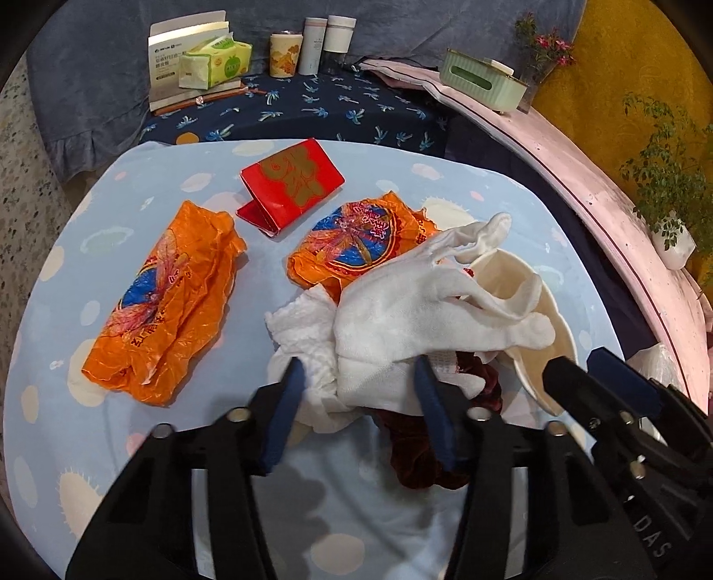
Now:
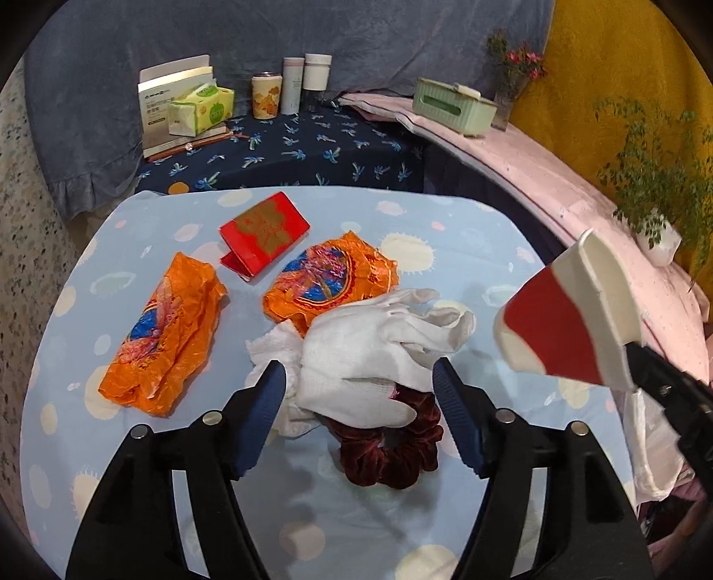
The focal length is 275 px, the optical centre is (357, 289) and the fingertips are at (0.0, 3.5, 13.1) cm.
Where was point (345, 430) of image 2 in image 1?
[398, 422]
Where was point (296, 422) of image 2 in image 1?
[335, 415]
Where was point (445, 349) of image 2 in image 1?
[511, 314]
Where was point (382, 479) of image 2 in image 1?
[438, 479]
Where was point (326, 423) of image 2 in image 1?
[371, 413]
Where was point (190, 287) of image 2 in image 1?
[201, 241]
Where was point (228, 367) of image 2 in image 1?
[245, 343]
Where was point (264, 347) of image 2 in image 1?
[289, 321]
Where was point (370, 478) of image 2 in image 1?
[428, 479]
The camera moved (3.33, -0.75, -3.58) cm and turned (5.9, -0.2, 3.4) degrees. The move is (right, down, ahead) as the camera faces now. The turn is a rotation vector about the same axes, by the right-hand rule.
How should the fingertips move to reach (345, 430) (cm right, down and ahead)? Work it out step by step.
Match in image 1: (398, 422)
Lens distortion: too large to triangulate
Estimated depth ~ 15.0 cm
Right of the camera ~ -0.7 cm
Down from the camera ~ 8.5 cm
Offset = (right, down, depth) - fingertips = (-0.7, 8.5, 15.0) - (0.0, 3.5, 13.1) = (-0.7, 5.0, 1.9) cm
Between the fingers? no
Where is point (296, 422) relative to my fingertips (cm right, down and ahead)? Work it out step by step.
Match in image 1: (335, 415)
Lens distortion: too large to triangulate
Estimated depth ~ 15.9 cm
Right of the camera ~ -3.9 cm
Down from the camera ~ 8.5 cm
Offset = (right, down, depth) - fingertips = (-3.9, 8.5, 15.9) - (0.0, 3.5, 13.1) = (-3.9, 5.0, 2.8) cm
Between the fingers? no
